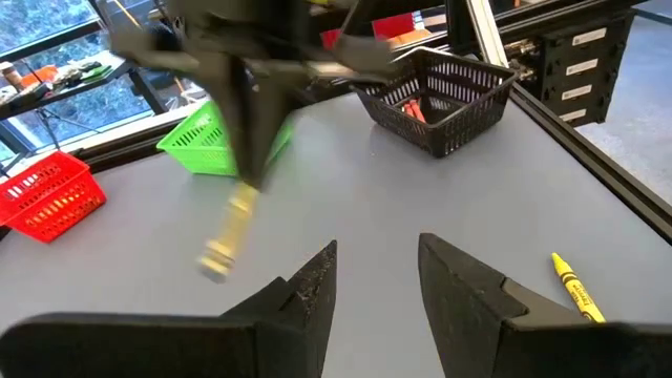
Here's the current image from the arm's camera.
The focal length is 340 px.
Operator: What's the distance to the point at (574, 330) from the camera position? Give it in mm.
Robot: 41 mm.
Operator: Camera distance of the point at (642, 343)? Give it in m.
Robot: 0.033 m.
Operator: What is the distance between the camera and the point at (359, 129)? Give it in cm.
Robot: 43.5 cm.
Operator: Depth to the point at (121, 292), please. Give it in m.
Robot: 0.337 m.
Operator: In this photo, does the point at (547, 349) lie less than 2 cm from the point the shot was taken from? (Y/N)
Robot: N.
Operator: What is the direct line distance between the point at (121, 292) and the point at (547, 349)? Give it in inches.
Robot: 15.3 in.
